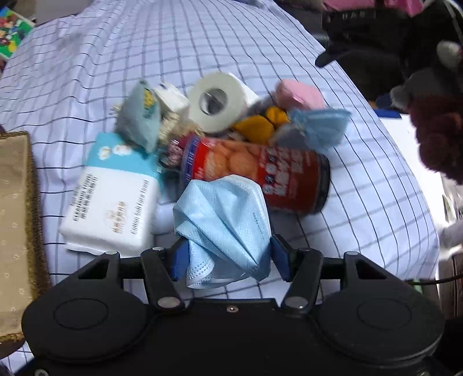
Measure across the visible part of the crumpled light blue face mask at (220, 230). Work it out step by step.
True size ≈ 5.4 cm
Opposite edges: (184, 237), (269, 223)
Apparent size = √((269 − 184)² + (237 − 223)²) = 86 px
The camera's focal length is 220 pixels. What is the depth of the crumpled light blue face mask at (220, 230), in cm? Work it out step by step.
Depth = focal length × true size ÷ apparent size = 220 × 5.4 ÷ 86 = 13.8 cm
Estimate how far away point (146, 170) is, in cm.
22.2
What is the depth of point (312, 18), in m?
0.628
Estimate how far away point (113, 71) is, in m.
0.319
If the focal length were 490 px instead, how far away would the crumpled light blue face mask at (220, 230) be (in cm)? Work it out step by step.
Depth = focal length × true size ÷ apparent size = 490 × 5.4 ÷ 86 = 30.8 cm
